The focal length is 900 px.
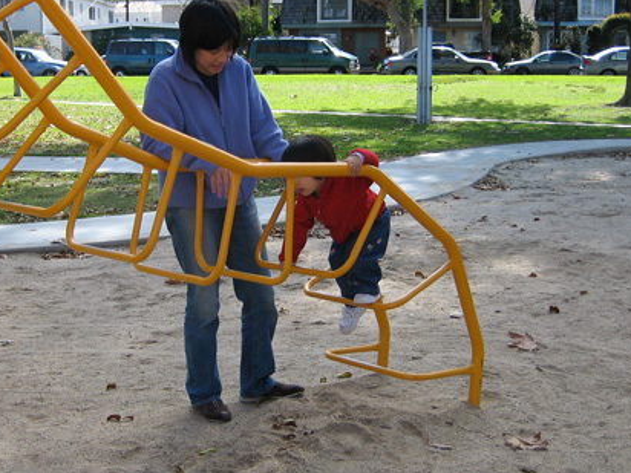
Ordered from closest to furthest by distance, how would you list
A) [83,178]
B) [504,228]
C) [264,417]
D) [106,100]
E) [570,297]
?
1. [83,178]
2. [264,417]
3. [570,297]
4. [504,228]
5. [106,100]

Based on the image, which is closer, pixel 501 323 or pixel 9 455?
pixel 9 455

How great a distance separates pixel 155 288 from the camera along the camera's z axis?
5.76 m

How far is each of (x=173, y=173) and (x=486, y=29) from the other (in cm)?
4845

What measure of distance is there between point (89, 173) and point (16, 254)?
3925 millimetres

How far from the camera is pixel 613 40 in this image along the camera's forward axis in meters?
47.1

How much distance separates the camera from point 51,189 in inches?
358

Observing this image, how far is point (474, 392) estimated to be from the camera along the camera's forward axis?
3.91 meters

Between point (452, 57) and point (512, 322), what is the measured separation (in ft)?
114

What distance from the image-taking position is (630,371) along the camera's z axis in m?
4.37

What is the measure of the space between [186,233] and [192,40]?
0.76m

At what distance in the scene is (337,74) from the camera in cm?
3642

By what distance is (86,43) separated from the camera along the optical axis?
2.92 metres

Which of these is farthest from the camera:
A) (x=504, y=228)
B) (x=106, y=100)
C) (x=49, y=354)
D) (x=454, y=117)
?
(x=106, y=100)

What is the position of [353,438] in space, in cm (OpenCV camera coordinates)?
(15, 80, 356)

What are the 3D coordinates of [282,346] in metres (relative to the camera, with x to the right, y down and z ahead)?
(-0.17, 0.58, 4.71)

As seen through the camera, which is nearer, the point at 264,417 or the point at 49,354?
the point at 264,417

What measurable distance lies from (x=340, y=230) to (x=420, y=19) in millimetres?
51576

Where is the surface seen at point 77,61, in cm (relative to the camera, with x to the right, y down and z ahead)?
(-83, -61, 308)

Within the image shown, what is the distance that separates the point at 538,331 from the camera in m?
4.97

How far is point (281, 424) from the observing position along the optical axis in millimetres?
3688

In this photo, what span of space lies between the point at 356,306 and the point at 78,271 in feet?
9.27

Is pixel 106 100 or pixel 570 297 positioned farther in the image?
pixel 106 100
